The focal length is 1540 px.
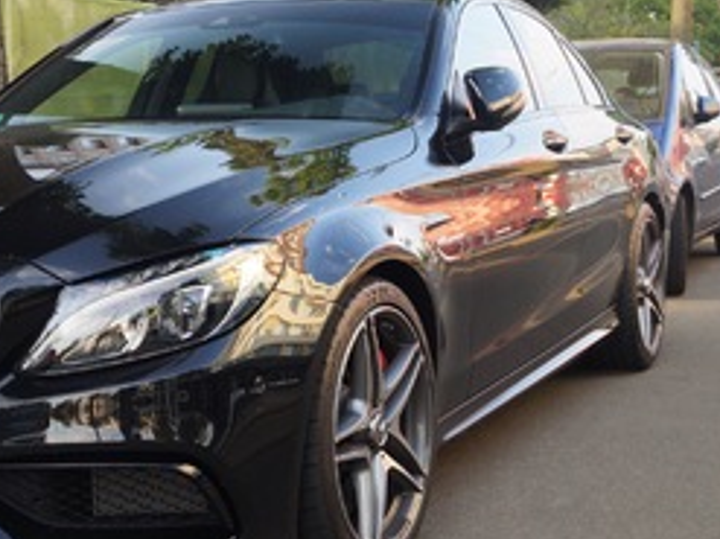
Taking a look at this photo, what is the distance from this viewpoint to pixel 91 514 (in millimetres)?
3268

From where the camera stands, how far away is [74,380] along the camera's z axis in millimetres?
3185

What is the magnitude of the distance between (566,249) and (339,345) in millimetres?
2124

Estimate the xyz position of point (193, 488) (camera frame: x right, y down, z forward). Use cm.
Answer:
(-36, 47, 329)

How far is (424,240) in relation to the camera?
421 cm

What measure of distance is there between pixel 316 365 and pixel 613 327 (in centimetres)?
333

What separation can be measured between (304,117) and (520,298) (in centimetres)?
101

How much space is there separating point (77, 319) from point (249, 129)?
1308 mm

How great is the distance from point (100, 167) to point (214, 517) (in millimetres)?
1022

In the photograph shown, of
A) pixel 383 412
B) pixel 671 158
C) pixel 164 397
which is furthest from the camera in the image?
pixel 671 158

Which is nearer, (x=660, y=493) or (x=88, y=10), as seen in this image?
(x=660, y=493)

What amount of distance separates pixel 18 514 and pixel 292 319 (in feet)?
2.46

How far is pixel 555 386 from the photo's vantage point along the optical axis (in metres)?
6.70

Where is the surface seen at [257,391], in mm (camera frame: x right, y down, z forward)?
(-225, 268, 3371)

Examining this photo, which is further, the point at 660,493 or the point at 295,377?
the point at 660,493

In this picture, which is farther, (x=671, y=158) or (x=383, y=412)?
(x=671, y=158)

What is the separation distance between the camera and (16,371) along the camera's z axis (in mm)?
3188

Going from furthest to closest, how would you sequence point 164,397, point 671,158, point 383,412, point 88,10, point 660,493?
1. point 88,10
2. point 671,158
3. point 660,493
4. point 383,412
5. point 164,397

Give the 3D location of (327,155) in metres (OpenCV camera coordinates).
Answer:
(-0.09, -0.30, 4.08)

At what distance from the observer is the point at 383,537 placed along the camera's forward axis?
13.0 feet

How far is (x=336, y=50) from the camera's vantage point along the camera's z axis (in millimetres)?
4918

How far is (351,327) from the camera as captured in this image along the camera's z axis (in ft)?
12.2

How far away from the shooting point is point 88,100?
5053 mm
